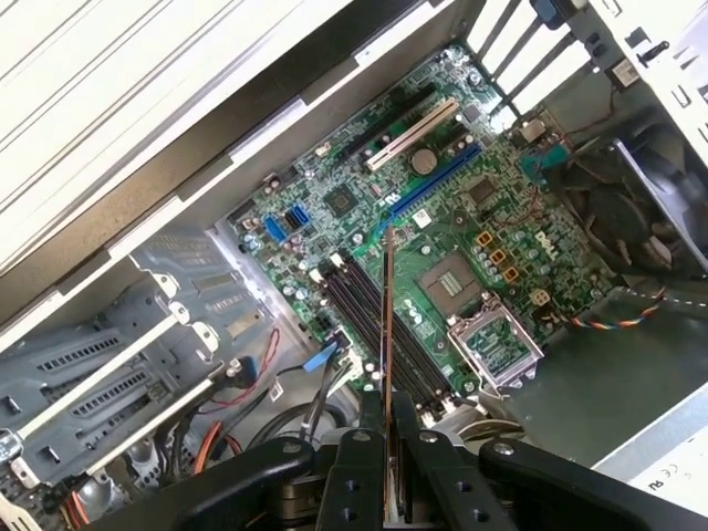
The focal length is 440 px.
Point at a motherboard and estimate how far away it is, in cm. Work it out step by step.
Location: (495, 260)
Edge pixels: (320, 339), (561, 147)
Size in pixels = sqrt((561 - 320)^2 + (339 - 147)^2) = 308 px
Real size: about 24.3 cm
Distance from the camera = focal length * real size / size in pixels = 440 * 24.3 / 308 = 34.7 cm
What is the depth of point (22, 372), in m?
0.263
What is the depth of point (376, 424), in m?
0.132
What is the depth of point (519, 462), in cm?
9.9
